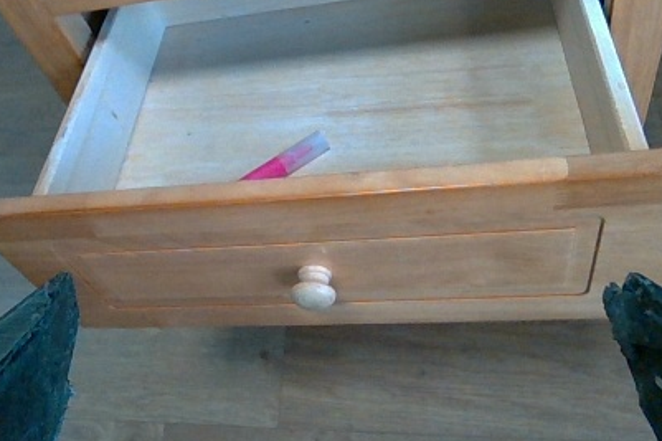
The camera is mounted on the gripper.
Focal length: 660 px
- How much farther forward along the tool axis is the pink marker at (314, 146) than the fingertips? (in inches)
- 12.8 in
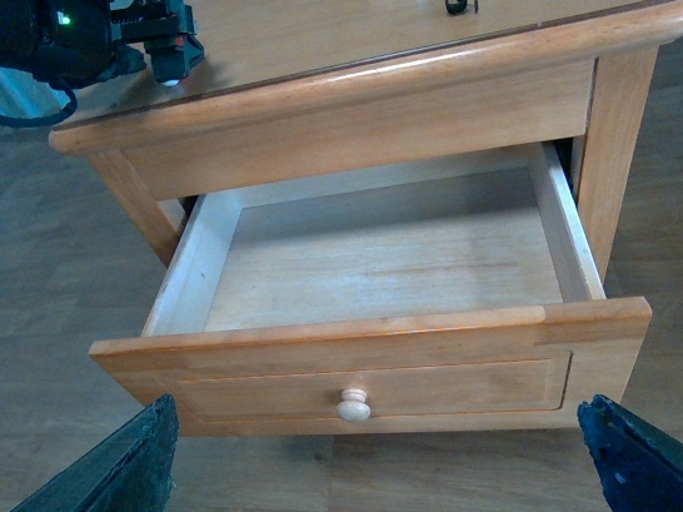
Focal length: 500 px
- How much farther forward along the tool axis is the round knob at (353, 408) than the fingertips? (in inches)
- 7.2 in
